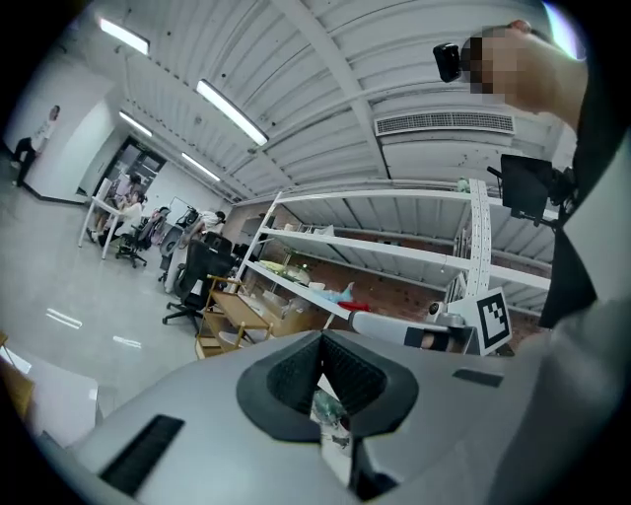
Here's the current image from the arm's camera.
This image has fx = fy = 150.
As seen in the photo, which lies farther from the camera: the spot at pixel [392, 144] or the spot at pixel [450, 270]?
The spot at pixel [392, 144].
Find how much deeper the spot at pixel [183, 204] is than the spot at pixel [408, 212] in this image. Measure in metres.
About 2.69 meters.
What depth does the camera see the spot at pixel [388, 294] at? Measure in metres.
About 1.27 meters.
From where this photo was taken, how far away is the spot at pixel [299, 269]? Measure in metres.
About 1.49 meters.
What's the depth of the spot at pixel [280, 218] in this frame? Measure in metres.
About 2.82 meters.
